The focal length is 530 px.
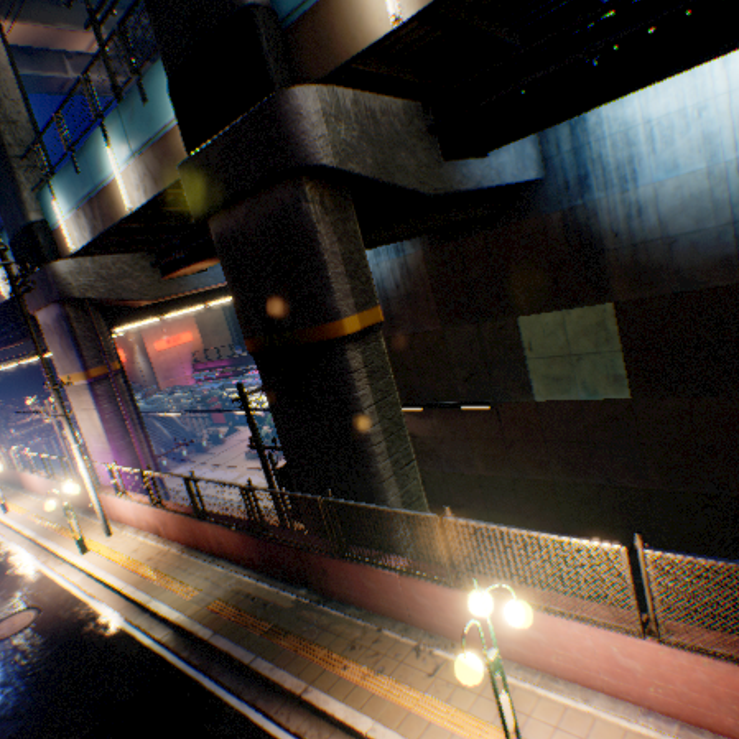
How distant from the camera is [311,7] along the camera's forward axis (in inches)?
358

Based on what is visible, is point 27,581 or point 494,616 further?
point 27,581

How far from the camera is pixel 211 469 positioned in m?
41.2

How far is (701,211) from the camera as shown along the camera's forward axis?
1421 cm

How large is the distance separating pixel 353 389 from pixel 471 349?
10031mm

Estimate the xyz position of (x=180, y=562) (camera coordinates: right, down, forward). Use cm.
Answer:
(-495, 501, 1326)

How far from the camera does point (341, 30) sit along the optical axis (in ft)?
29.2

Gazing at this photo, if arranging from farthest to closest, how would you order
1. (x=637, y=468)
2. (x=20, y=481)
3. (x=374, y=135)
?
1. (x=20, y=481)
2. (x=637, y=468)
3. (x=374, y=135)

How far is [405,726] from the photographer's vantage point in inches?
276

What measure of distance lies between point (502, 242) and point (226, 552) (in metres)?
12.7

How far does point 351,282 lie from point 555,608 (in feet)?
21.5

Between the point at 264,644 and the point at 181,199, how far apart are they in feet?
41.9

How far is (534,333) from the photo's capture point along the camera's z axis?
17994 mm

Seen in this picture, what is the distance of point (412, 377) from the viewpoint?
21833 millimetres

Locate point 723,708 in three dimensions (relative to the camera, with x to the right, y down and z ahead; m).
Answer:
(3.75, 3.63, 5.95)

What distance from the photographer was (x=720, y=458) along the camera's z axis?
15.8m

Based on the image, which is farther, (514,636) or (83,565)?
(83,565)

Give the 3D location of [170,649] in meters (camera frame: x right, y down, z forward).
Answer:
(-3.99, 5.57, 10.13)

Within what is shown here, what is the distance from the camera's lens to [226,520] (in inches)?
493

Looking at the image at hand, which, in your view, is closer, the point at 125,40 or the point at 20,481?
the point at 125,40

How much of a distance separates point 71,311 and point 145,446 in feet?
19.9

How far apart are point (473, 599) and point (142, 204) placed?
532 inches

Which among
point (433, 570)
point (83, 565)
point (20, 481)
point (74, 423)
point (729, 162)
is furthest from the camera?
point (74, 423)
